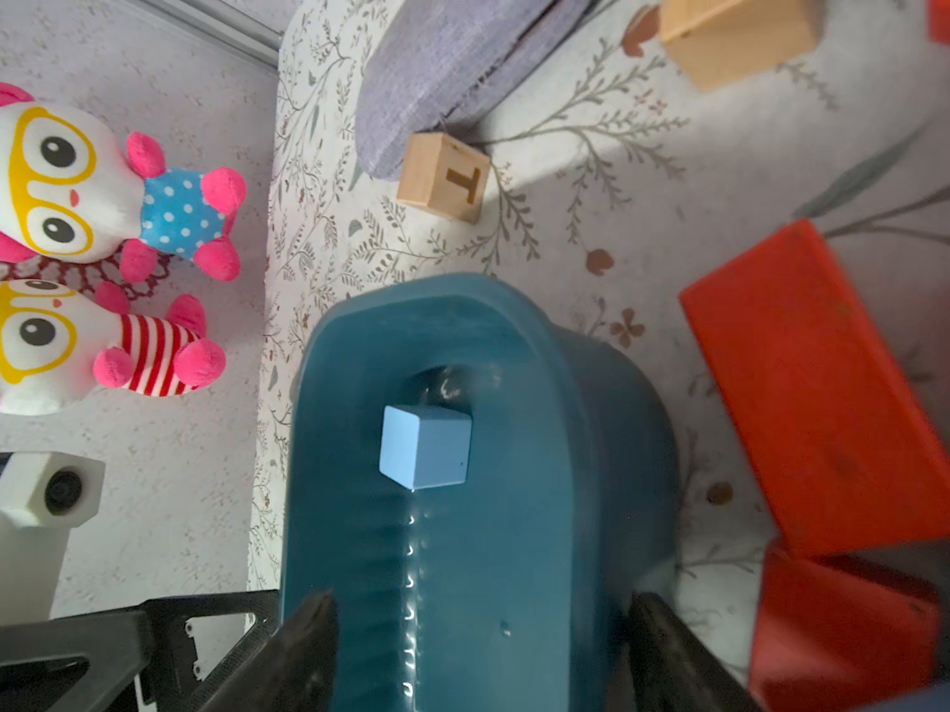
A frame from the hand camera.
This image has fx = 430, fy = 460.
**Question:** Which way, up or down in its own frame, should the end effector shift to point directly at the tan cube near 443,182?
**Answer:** up

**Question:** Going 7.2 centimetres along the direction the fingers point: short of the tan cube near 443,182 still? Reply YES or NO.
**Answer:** YES.

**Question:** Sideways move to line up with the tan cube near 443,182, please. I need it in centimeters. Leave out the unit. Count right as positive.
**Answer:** -2.0

